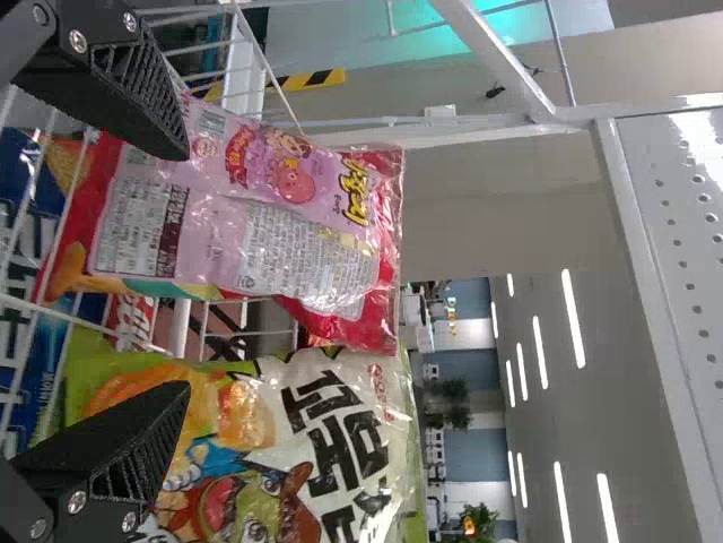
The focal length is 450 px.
The green-and-white bag seen at <327, 441> is at a depth of 25.6 cm.
The distance between the lens and the pink-and-red bag seen at <260, 215> is 27.2 cm.
A straight line from point <150, 307> to the green-and-white bag seen at <327, 441> would be 17.9 cm long.
Measured in 3D, the distance from the pink-and-red bag seen at <260, 215> to point <410, 450> is 17.6 cm.
The vector from point <434, 86> to point <99, 448> has a length of 183.3 cm.
